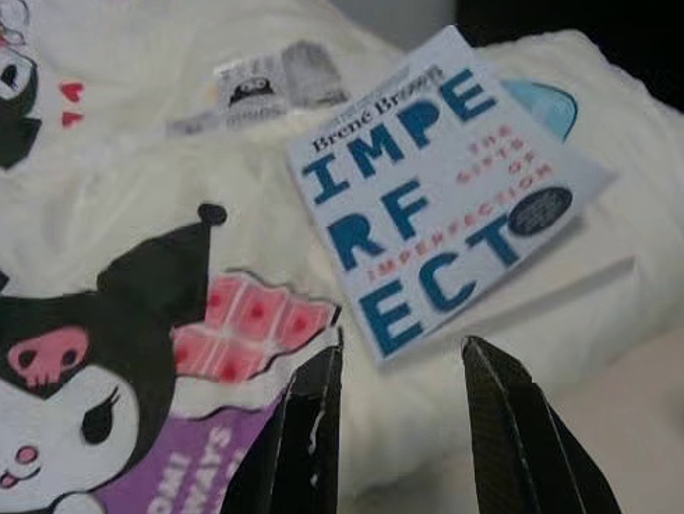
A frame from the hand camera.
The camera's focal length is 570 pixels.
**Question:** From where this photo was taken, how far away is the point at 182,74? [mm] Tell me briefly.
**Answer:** In this image, the depth of the point at 182,74 is roughly 541 mm.

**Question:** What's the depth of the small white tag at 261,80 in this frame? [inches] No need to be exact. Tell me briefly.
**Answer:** The depth of the small white tag at 261,80 is 18 in.

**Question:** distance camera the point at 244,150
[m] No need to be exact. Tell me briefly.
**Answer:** The distance from the camera to the point at 244,150 is 0.39 m.

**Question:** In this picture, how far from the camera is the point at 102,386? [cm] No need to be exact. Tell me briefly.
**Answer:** Along the camera's viewing axis, the point at 102,386 is 28 cm out.

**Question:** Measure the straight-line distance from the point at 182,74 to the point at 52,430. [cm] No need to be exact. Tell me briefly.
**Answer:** From the point at 182,74 to the point at 52,430 it is 37 cm.

